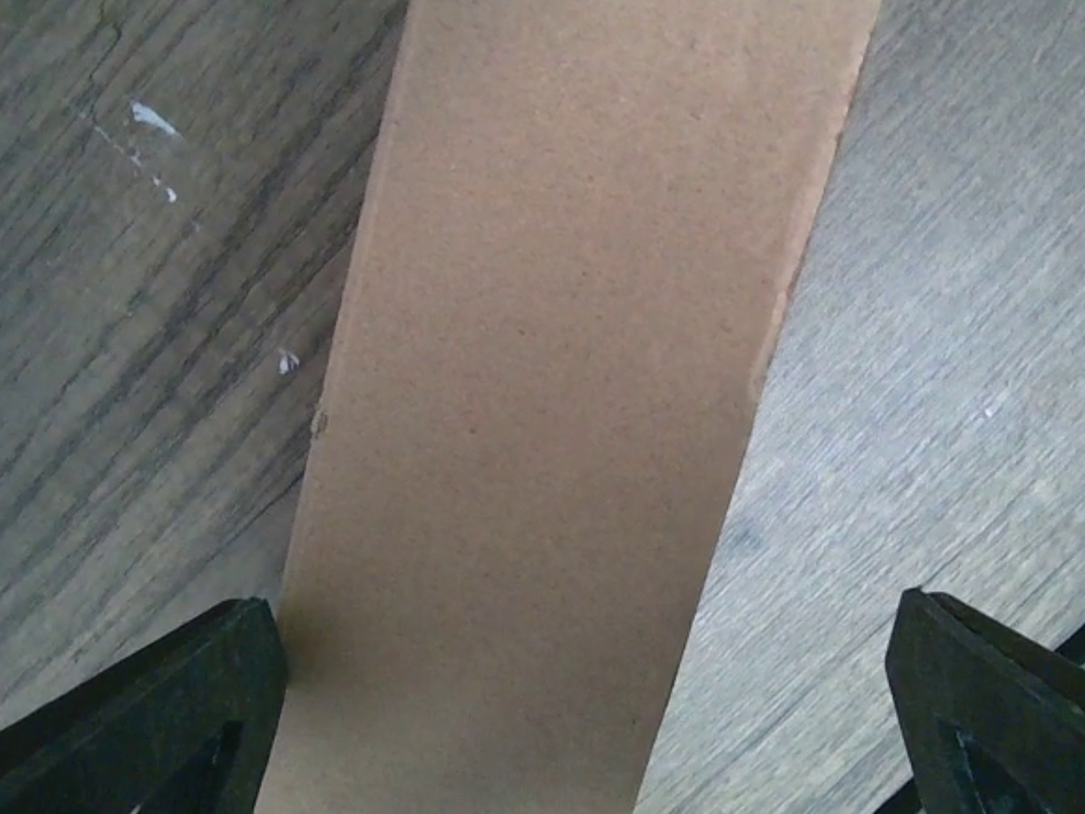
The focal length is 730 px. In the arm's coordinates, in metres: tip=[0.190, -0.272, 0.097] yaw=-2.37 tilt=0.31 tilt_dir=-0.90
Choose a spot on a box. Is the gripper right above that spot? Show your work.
Box: at (619, 99)
Going straight down, the gripper lands at: (587, 638)
Error right in the image ≈ 0.004 m
Error up in the image ≈ 0.066 m
Image right, in the arm's axes = (cos(yaw), sin(yaw)) = (cos(-2.37), sin(-2.37)) = (-0.717, -0.697)
Image up, in the arm's axes = (-sin(yaw), cos(yaw)) = (0.697, -0.717)
Move = error right × image right + error up × image up = 0.004 × (-0.717, -0.697) + 0.066 × (0.697, -0.717) = (0.043, -0.050) m
New position = tip + move = (0.190, -0.272) + (0.043, -0.050) = (0.233, -0.322) m
Length of the move = √(0.043² + (-0.050)²) = 0.066 m
Lined up (within 0.02 m)? 0.066 ≥ 0.02, so no
